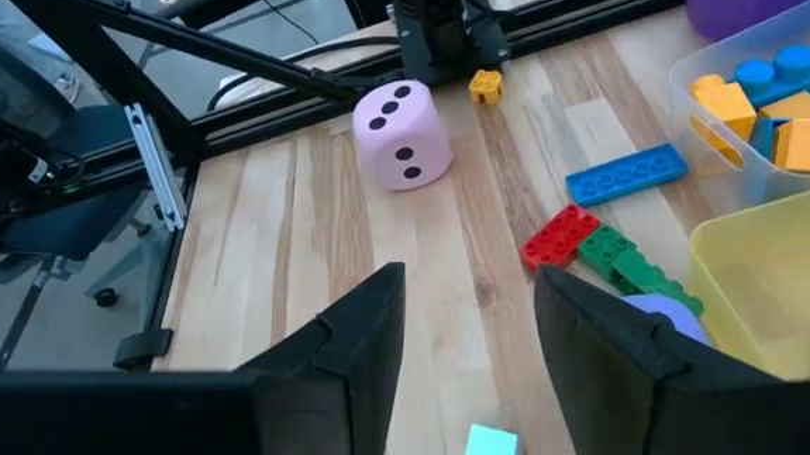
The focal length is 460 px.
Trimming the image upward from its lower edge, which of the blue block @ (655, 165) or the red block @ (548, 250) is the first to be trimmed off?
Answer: the red block
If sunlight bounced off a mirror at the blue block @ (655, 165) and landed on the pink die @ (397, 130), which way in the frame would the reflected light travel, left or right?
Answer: left
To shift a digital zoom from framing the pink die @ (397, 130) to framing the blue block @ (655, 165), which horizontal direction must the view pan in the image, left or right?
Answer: right
